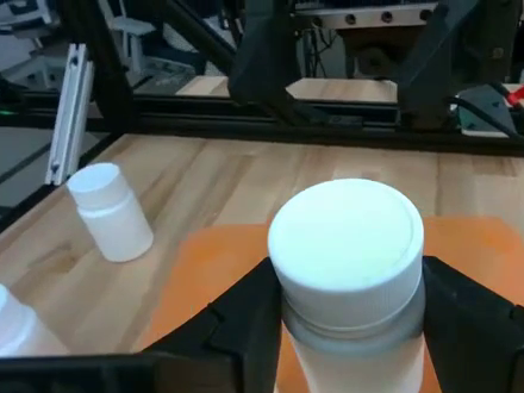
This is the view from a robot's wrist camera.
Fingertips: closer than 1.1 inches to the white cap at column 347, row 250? yes
